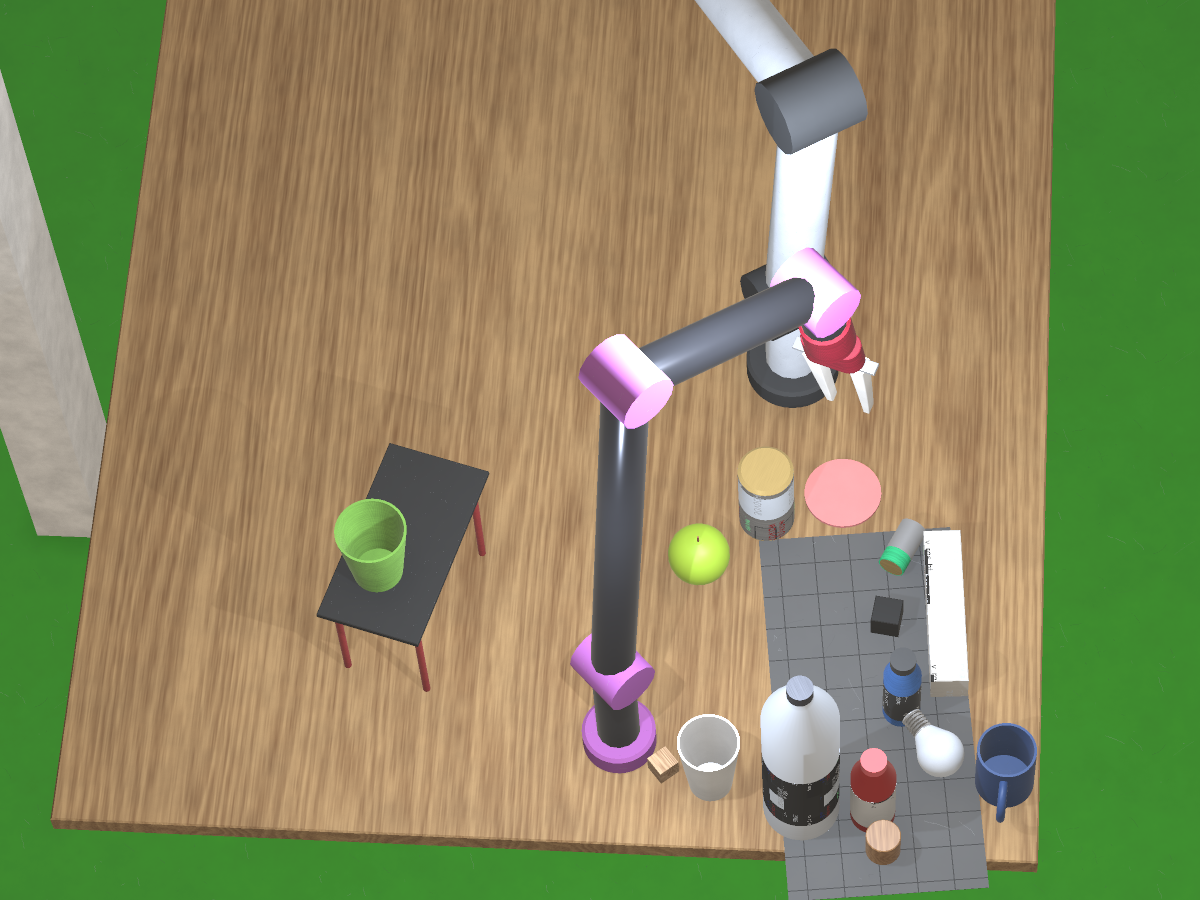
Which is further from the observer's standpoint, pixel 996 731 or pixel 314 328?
pixel 314 328

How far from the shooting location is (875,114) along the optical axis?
539.8 cm

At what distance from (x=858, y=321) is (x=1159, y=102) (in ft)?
4.257

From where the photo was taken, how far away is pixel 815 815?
4866 millimetres

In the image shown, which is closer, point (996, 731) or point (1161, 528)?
point (996, 731)

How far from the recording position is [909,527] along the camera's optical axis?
5.073 m

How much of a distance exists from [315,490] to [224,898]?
2.894 ft

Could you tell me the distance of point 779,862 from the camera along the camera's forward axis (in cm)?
582.0

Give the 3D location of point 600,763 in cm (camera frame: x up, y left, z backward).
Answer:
(-36.3, -0.1, -495.8)

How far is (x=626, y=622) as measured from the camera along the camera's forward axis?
4.692 metres

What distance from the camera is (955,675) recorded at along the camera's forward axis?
16.292 ft

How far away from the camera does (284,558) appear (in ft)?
16.830

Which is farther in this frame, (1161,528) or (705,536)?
(1161,528)

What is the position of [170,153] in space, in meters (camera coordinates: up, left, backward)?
(0.375, 0.543, -5.418)

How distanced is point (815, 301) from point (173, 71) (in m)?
1.312

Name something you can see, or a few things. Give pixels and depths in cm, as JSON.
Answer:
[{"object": "cup", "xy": [372, 543], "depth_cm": 492.4}]

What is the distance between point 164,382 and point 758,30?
98.1 cm

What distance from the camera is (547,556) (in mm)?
5115
